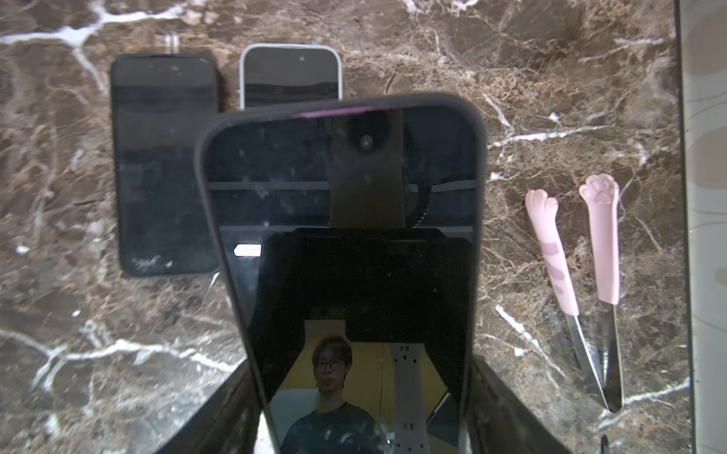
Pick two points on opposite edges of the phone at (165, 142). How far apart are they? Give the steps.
Physical size: about 14.9 cm
Edges: (163, 54), (170, 274)
Size in the image = sqrt((170 - 163)^2 + (274 - 54)^2) = 220 px
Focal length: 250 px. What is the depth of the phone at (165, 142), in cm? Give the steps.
Depth = focal length * physical size / size in the image = 250 * 14.9 / 220 = 16.9 cm
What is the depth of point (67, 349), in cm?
18.5
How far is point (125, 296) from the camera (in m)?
0.19
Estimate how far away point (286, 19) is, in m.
0.20
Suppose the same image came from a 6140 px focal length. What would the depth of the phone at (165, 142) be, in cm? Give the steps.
Depth = focal length * physical size / size in the image = 6140 * 14.9 / 220 = 415.8 cm
